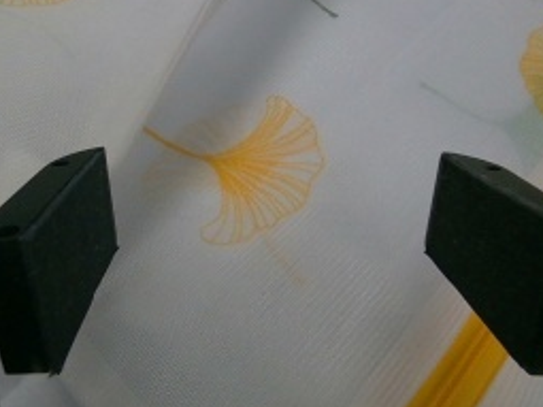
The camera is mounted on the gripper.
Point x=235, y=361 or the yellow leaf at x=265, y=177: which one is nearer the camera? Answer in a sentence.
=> Point x=235, y=361 and the yellow leaf at x=265, y=177 differ in depth, and the closer of them is point x=235, y=361.
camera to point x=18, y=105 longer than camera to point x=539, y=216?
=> yes
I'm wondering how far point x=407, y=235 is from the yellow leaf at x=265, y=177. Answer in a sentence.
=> The real-world distance between the yellow leaf at x=265, y=177 and point x=407, y=235 is approximately 44 mm.
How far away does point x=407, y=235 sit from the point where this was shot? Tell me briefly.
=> Point x=407, y=235 appears at a camera distance of 134 mm.
